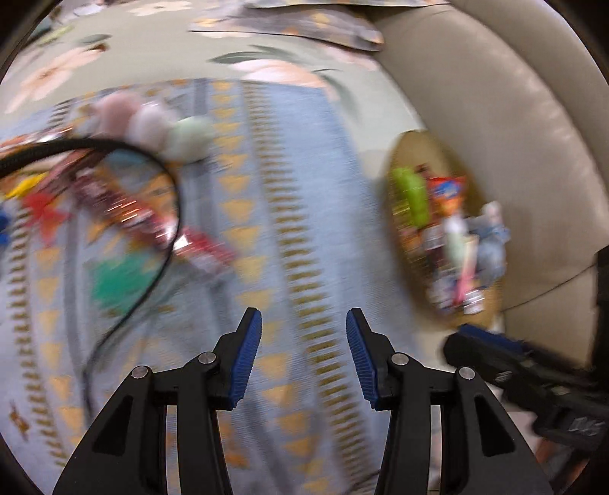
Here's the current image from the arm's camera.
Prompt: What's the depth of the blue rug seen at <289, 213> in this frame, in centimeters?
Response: Around 21.2 centimetres.

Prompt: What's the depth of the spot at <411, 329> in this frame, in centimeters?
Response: Around 23.2 centimetres.

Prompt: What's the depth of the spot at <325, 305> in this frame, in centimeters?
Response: Around 19.9 centimetres.

